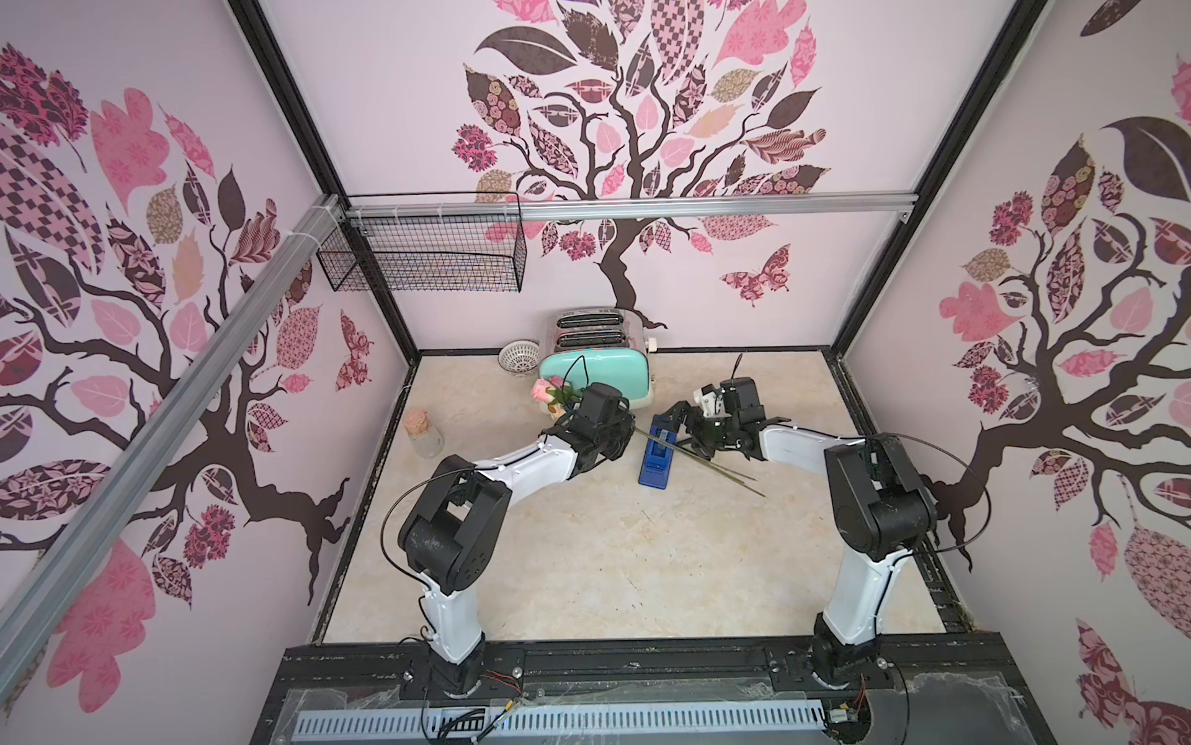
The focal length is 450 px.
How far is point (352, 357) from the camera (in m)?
1.00
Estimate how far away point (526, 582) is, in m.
0.86
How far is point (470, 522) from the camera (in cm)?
49.3
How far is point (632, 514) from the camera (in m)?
0.94
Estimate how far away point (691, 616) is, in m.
0.82
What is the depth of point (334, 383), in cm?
93.7
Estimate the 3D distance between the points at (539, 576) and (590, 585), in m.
0.10
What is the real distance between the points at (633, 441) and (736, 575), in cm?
35.8
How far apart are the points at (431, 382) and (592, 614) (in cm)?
69.9
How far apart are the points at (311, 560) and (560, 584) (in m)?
0.47
